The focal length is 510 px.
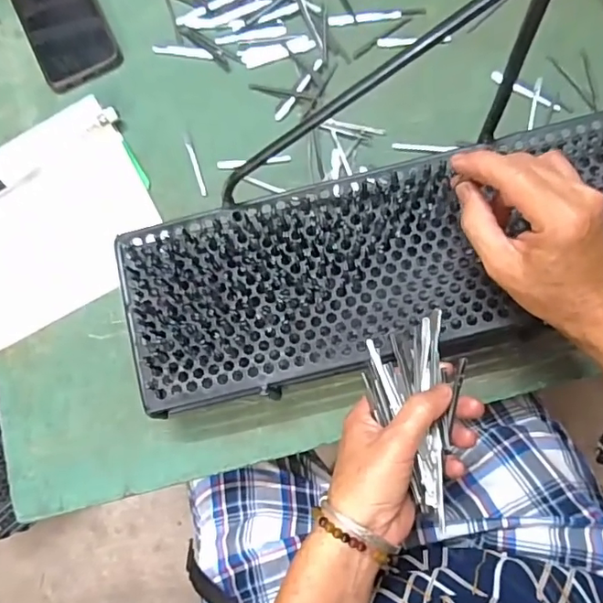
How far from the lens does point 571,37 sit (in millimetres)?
482

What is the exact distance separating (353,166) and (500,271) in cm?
21.0

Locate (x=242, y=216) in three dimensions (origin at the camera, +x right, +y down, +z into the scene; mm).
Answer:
(-44, -63, 406)

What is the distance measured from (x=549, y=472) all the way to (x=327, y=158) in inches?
13.42

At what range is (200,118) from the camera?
51.4 cm

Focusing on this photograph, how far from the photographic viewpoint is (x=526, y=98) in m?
0.472

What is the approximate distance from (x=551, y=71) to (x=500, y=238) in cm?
25.9

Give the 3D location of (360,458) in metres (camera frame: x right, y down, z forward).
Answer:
(0.037, 0.099, 0.309)

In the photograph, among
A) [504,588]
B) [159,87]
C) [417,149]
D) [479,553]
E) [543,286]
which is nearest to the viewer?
[543,286]

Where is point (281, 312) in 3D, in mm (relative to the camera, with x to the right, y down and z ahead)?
(-14, 10, 387)

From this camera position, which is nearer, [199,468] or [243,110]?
[199,468]

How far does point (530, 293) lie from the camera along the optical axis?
309 mm

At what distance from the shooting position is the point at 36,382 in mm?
471

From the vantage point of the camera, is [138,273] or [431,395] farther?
[138,273]

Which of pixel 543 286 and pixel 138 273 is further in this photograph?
pixel 138 273

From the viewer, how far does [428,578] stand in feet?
1.195

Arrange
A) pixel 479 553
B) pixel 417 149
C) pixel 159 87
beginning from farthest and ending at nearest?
pixel 159 87
pixel 417 149
pixel 479 553

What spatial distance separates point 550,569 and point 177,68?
54.9cm

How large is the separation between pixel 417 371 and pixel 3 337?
0.379m

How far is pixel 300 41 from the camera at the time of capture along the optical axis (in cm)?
51.5

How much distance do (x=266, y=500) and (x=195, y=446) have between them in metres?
0.092

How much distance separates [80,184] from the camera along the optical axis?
510mm

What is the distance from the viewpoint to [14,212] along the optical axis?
19.89 inches
